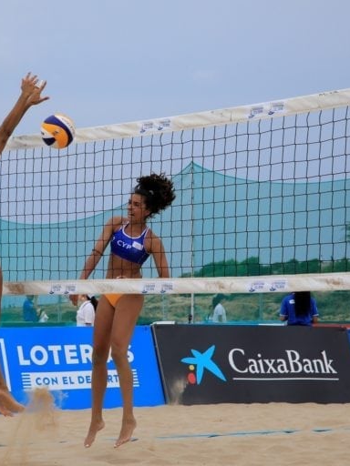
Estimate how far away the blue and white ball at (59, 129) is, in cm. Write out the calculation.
Edge pixels: (58, 113), (58, 149)
True size ≈ 23.7 cm
Size in the image = 149 − 113 = 36 px
Focal length ≈ 2010 px
Depth = focal length × true size / size in the image = 2010 × 23.7 / 36 = 1323.2 cm
